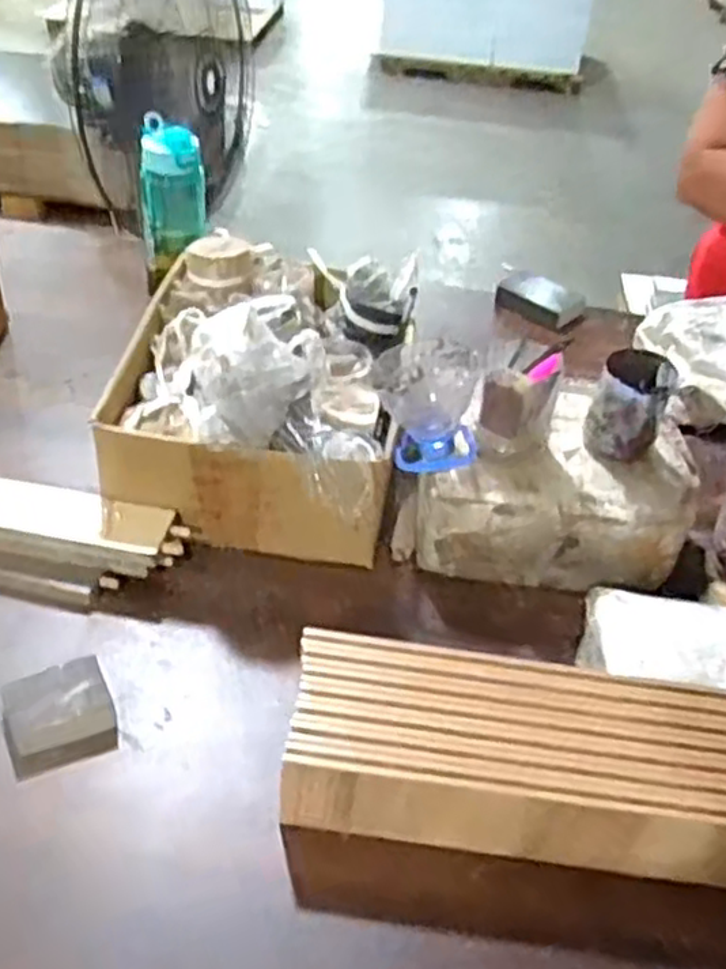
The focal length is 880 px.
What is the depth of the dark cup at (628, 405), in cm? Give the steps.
Edges: (646, 350), (608, 460)
True size ~ 10.2 cm
Apparent size = sqrt((646 - 608)**2 + (460 - 350)**2) = 116 px
Distance from the camera = focal length * true size / apparent size = 880 * 10.2 / 116 = 77.4 cm
